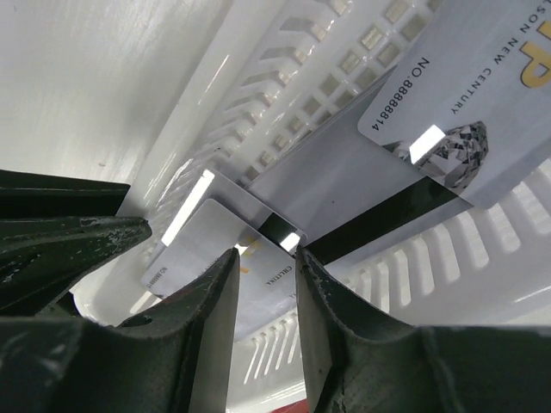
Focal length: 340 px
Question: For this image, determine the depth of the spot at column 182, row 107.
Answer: It's roughly 9.6 centimeters from the lens.

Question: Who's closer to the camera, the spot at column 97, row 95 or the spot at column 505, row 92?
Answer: The spot at column 505, row 92 is the nearer one.

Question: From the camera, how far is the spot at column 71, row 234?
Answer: It's about 9.8 centimeters away.

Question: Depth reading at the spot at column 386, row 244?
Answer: About 13.7 centimeters from the camera.

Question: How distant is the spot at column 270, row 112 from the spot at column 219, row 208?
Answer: They're about 4.9 centimeters apart.

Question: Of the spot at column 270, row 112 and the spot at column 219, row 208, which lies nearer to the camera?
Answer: The spot at column 270, row 112, by the look of it.

